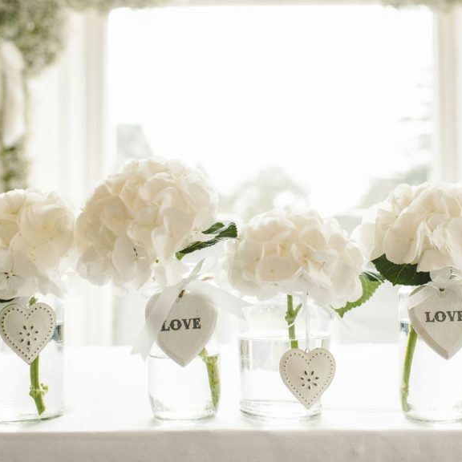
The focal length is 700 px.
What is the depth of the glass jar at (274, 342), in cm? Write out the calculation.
Edges: (283, 300), (283, 420)
True size ~ 15.5 cm
Apparent size = 420 - 300 = 120 px
Distance from the camera = focal length * true size / apparent size = 700 * 15.5 / 120 = 90.4 cm
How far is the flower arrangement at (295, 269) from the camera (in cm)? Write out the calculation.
Edges: (250, 220), (340, 317)
True size ~ 16.1 cm
Apparent size = sqrt((340 - 250)**2 + (317 - 220)**2) = 132 px
Distance from the camera = focal length * true size / apparent size = 700 * 16.1 / 132 = 85.4 cm
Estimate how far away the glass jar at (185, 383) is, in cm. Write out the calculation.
Edges: (216, 328), (216, 412)
True size ~ 11.0 cm
Apparent size = 412 - 328 = 84 px
Distance from the camera = focal length * true size / apparent size = 700 * 11.0 / 84 = 91.7 cm
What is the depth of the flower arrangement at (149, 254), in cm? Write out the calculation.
Edges: (174, 160), (175, 364)
True size ~ 24.5 cm
Apparent size = sqrt((175 - 174)**2 + (364 - 160)**2) = 204 px
Distance from the camera = focal length * true size / apparent size = 700 * 24.5 / 204 = 84.1 cm
